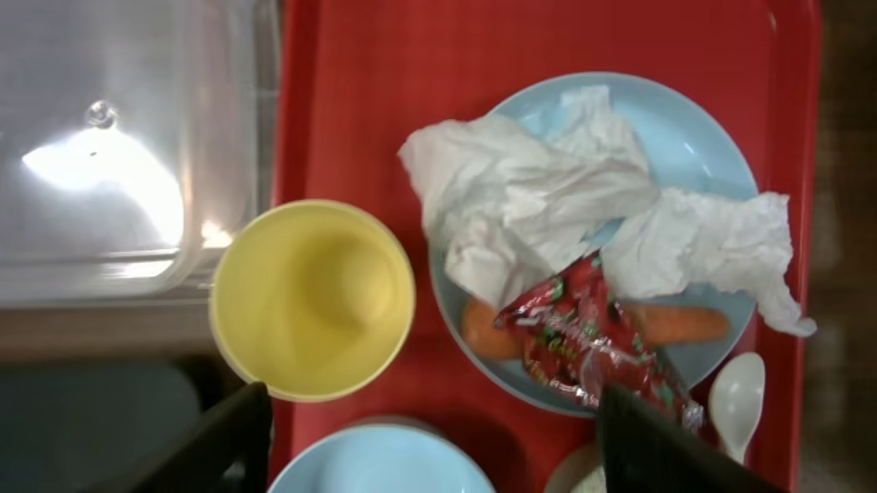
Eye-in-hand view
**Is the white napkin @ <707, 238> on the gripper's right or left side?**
Right.

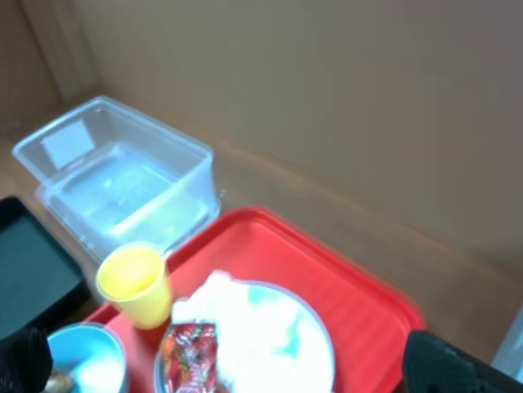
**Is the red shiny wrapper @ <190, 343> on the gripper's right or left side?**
Left.

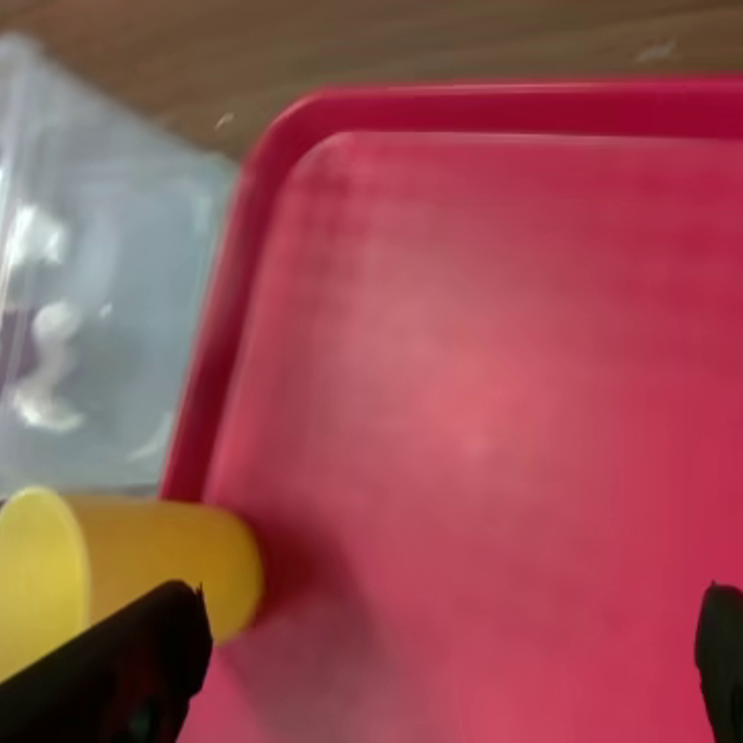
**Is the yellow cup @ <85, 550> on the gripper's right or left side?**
Left.

